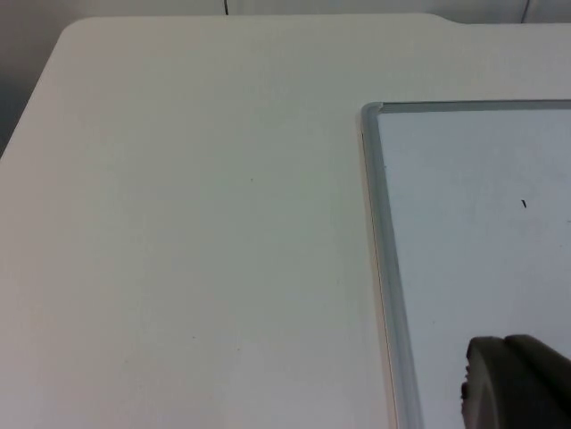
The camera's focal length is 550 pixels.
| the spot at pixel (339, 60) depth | 67 cm |
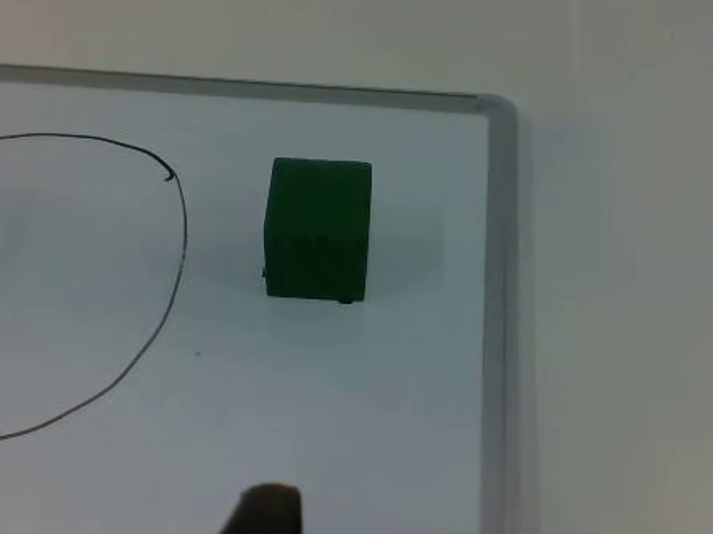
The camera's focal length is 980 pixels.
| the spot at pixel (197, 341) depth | 47 cm |
